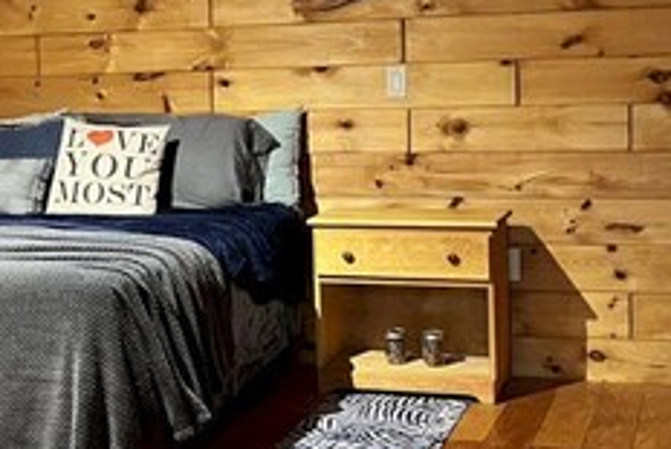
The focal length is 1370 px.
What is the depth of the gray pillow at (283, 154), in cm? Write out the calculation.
Endpoints: (280, 110), (279, 204)
True size ≈ 32.3 cm
Size in the image = sqrt((280 - 279)^2 + (204 - 110)^2) = 94 px
Depth = focal length * true size / size in the image = 1370 * 32.3 / 94 = 470.8 cm
